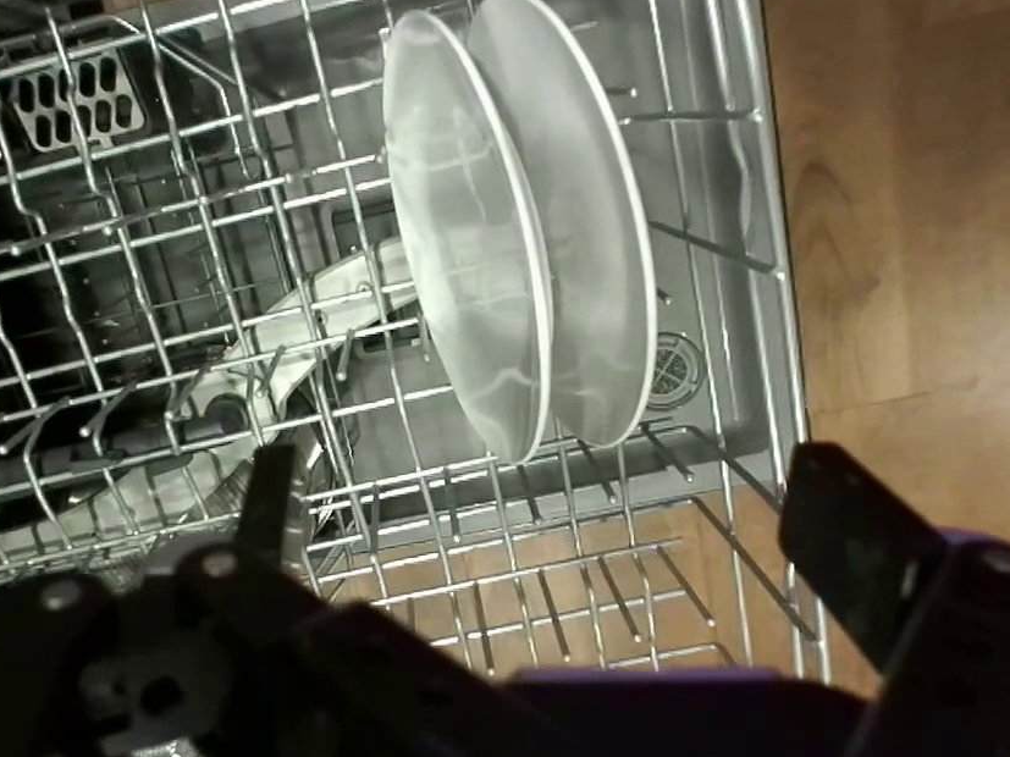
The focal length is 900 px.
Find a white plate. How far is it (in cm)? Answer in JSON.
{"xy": [431, 172], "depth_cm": 42.9}
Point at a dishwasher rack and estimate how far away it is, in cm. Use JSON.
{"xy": [3, 270], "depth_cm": 50.7}
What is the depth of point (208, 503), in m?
0.563
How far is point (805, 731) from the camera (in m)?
0.088
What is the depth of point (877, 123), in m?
1.003
